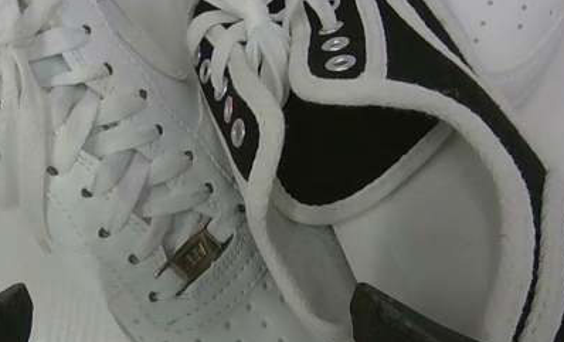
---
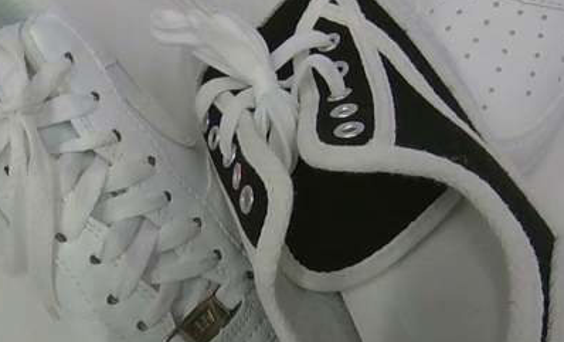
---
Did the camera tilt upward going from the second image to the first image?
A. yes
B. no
B.
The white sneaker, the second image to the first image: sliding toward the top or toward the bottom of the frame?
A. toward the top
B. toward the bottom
A.
